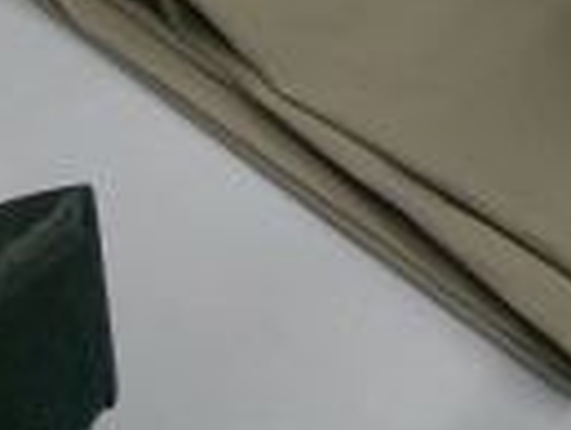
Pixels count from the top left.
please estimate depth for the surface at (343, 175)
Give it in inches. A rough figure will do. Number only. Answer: 10
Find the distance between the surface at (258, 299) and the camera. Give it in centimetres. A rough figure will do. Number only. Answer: 24
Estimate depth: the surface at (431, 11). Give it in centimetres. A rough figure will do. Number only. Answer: 30
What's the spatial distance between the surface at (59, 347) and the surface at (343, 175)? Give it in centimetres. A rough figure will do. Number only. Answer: 18
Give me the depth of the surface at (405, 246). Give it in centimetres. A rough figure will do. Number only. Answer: 25
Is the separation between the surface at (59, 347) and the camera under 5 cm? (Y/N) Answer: N
